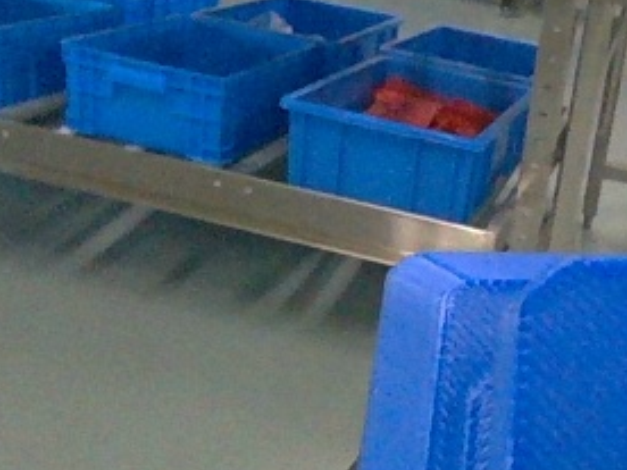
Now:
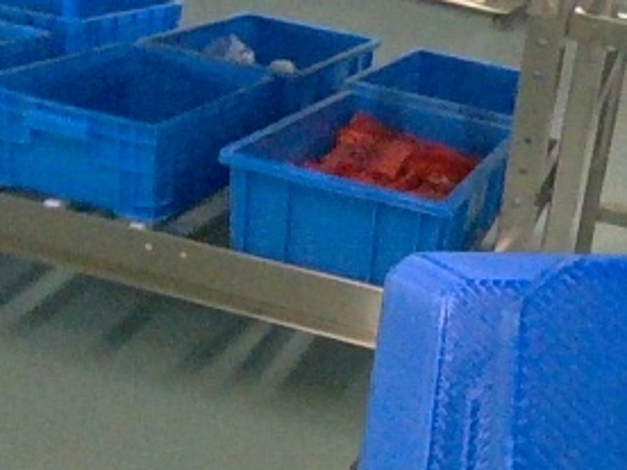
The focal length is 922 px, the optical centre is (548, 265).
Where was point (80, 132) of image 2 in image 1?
[156, 85]
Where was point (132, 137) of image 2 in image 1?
[203, 88]
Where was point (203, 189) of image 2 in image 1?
[262, 136]
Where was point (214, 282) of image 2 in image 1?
[274, 214]
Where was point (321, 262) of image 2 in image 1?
[368, 195]
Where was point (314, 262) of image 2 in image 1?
[362, 195]
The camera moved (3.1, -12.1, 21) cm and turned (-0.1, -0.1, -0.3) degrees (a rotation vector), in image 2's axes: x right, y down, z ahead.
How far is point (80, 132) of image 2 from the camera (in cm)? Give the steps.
In image 1: (156, 85)
Lens distortion: small
With the camera's turn undone = (156, 85) rotated by (0.1, 0.1, 0.3) degrees = (159, 81)
Parallax in x = 159 − 80 = 79 px
Pixels from centre = 159 − 548 = -389 px
Depth = (focal length × move right − pixels from centre × move ahead) / parallax = (922 × 3.1 − (-389) × 21) / 79 = (2858.2 − (-8169)) / 79 = 11027.2 / 79 = 139.6 cm
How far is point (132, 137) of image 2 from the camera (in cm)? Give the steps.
In image 1: (203, 88)
Lens distortion: small
With the camera's turn undone = (203, 88) rotated by (0.1, 0.1, 0.3) degrees = (206, 85)
Parallax in x = 206 − 132 = 74 px
Pixels from centre = 206 − 548 = -342 px
Depth = (focal length × move right − pixels from centre × move ahead) / parallax = (922 × 3.1 − (-342) × 21) / 74 = (2858.2 − (-7182)) / 74 = 10040.2 / 74 = 135.7 cm
